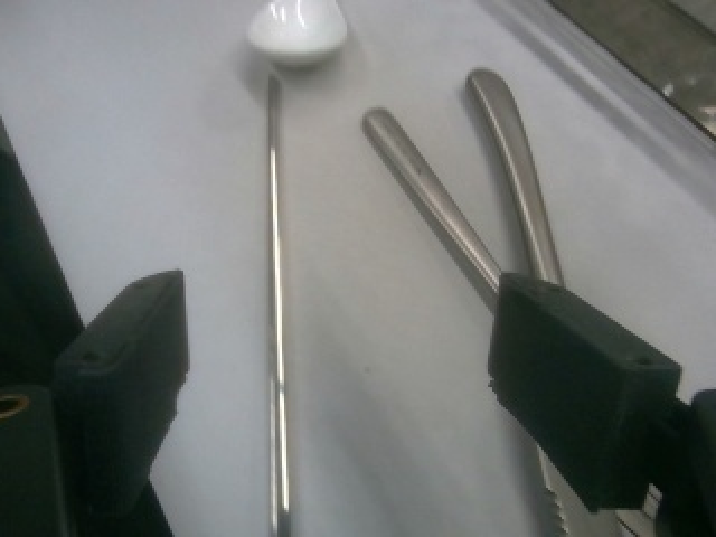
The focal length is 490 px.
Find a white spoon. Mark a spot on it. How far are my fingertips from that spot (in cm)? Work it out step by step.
Where the fingertips would meet: at (333, 297), depth: about 11.2 cm
White spoon: at (296, 27), depth: about 21.5 cm
Forward = object depth - fingertip depth = 21.5 - 11.2 = 10.3 cm
Right of the fingertips: about -0.8 cm
Down from the fingertips: about -11.3 cm
Distance = sqrt(forward^2 + right^2 + down^2) = sqrt(10.3^2 + (-0.8)^2 + (-11.3)^2) = 15.3 cm
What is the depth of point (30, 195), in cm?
20.0
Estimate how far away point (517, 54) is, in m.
0.22
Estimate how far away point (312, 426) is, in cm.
15.6
